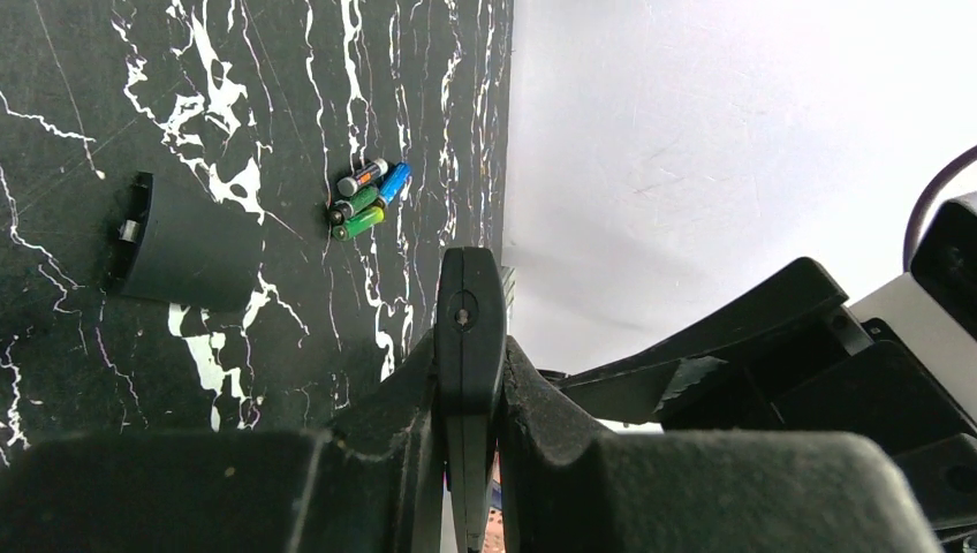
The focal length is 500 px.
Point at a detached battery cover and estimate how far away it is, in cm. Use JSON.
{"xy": [191, 239], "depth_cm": 16.8}
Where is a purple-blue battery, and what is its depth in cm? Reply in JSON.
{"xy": [392, 187], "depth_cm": 31.1}
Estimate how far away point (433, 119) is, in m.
0.388
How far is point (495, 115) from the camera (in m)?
0.581
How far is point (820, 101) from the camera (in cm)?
58.9
